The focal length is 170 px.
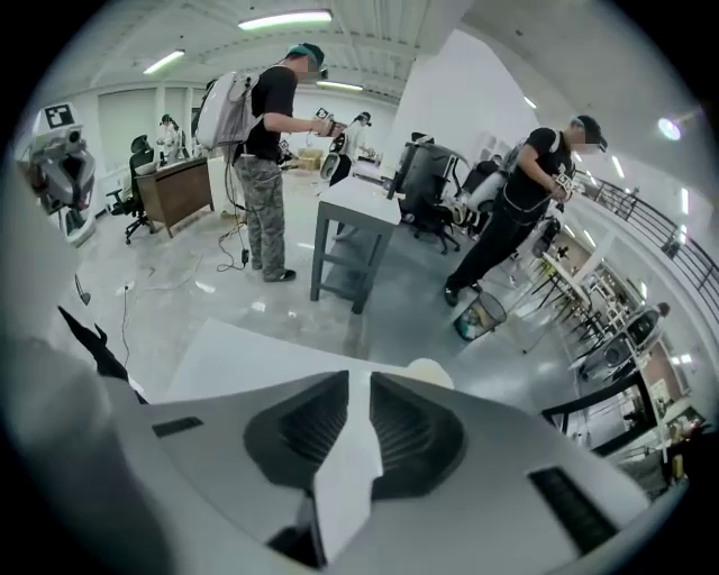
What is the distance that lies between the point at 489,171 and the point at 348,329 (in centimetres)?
223.5

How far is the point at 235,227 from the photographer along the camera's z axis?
1.67 meters

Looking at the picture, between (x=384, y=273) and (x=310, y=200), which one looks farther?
(x=310, y=200)

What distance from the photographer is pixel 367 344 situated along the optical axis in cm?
82.6

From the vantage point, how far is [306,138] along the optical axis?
4.04 metres

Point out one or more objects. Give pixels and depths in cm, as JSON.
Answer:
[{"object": "bin", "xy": [482, 316], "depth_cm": 89.7}]

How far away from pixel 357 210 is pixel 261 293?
3.153 feet

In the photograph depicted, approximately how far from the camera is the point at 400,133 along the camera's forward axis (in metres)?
1.89

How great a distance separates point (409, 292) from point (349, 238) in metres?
0.58

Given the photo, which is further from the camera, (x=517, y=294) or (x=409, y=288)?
(x=517, y=294)

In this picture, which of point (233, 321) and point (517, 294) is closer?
point (233, 321)

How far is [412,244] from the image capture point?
1757mm

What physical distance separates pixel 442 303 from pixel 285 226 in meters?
1.92

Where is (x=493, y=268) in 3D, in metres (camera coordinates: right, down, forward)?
(1.875, -0.268, 2.056)

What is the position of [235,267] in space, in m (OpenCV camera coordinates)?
(-1.119, -0.176, 1.287)

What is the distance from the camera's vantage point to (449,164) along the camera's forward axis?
167.6cm

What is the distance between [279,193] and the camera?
1.00 m

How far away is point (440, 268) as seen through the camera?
1.56 metres
